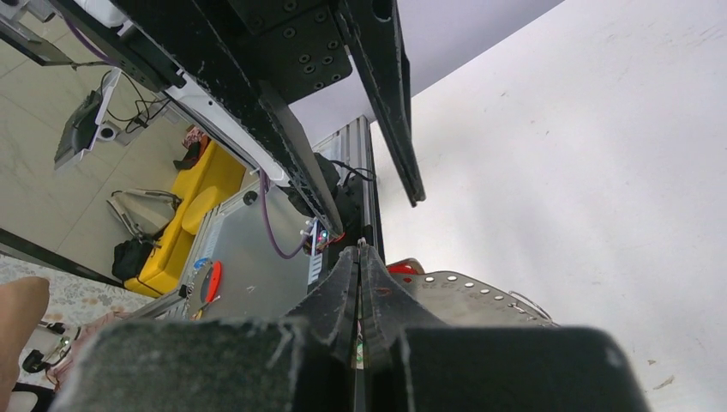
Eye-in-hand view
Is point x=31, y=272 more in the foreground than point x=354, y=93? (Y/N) N
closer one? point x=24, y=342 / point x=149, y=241 point x=24, y=342
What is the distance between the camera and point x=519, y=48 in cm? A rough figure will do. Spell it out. sixty-five centimetres
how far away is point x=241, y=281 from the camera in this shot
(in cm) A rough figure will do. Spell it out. seventy-six centimetres
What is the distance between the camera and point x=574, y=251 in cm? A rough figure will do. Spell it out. thirty-eight centimetres
